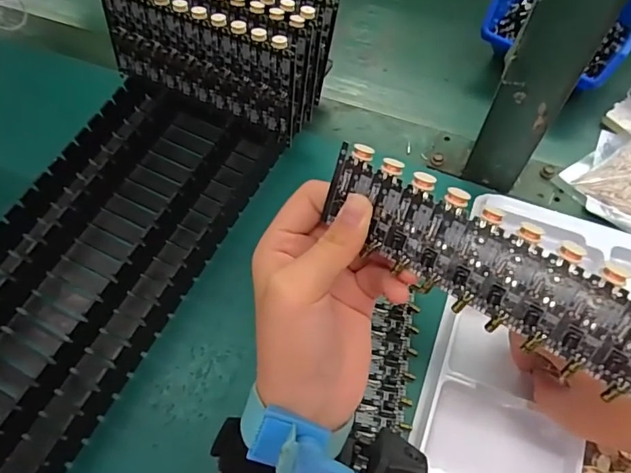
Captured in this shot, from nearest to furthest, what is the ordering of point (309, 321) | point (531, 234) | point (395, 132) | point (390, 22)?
1. point (531, 234)
2. point (309, 321)
3. point (395, 132)
4. point (390, 22)

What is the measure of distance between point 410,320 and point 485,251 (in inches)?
5.67

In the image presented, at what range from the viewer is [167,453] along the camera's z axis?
31.0cm

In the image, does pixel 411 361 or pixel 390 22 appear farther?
pixel 390 22

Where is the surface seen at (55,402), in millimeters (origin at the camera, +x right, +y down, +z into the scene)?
(-170, 109, 326)

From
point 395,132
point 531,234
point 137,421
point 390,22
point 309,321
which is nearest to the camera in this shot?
point 531,234

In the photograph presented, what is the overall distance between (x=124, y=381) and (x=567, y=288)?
0.891 feet

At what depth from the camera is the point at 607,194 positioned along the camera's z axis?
0.373 m

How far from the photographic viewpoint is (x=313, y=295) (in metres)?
0.206

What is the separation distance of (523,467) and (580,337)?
15.6 centimetres

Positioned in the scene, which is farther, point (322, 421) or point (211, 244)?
point (211, 244)

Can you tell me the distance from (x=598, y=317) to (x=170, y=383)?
0.258 meters

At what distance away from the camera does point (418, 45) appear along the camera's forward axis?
0.480m

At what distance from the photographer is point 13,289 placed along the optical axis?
33.6 cm

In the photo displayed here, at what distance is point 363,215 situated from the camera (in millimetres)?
216

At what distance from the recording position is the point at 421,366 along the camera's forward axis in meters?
0.321

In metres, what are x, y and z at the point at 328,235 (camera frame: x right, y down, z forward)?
(0.006, -0.001, 0.218)

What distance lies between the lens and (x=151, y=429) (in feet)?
1.034

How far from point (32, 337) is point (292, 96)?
250mm

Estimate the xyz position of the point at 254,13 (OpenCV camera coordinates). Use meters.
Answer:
(-0.042, -0.153, 0.336)

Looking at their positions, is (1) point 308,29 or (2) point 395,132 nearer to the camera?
(1) point 308,29

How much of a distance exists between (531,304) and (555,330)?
1.3cm

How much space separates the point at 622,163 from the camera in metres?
0.383
